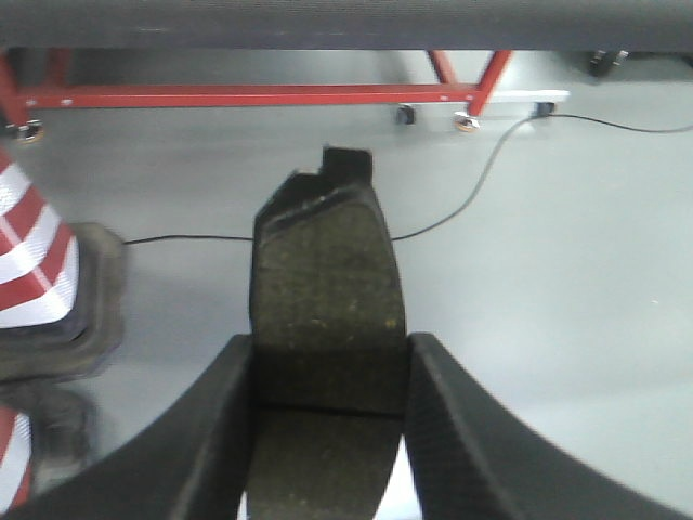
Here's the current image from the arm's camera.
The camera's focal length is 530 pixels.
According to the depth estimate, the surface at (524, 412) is 1186 millimeters from the camera.
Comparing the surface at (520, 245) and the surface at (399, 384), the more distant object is the surface at (520, 245).
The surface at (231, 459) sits 95 millimeters from the camera.
